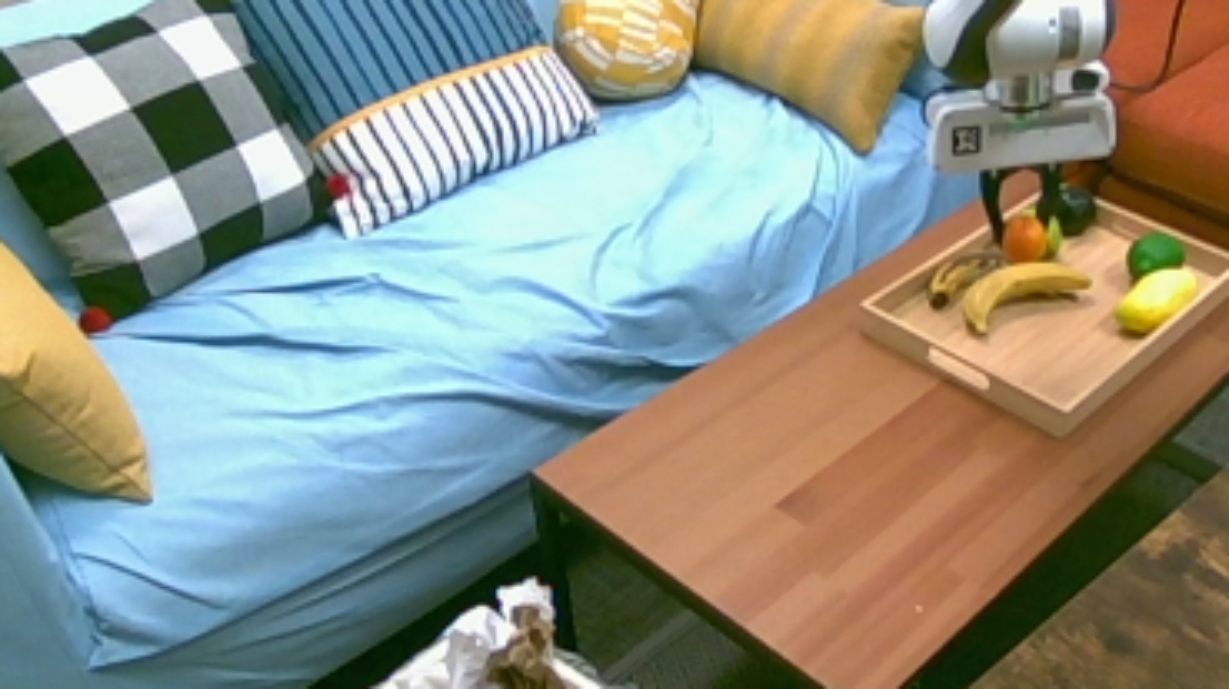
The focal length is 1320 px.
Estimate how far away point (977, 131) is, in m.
1.38
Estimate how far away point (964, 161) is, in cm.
139.2
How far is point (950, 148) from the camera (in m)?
1.38
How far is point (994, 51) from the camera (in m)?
1.20
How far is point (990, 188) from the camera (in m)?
1.42
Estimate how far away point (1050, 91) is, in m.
1.34
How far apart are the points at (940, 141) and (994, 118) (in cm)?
6.0
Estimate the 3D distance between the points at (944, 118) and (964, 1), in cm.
20.5
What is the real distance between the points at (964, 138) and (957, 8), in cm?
21.4
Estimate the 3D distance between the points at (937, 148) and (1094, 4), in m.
0.24
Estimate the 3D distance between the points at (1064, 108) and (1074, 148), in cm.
4.7
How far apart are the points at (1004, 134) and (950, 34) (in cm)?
20.7
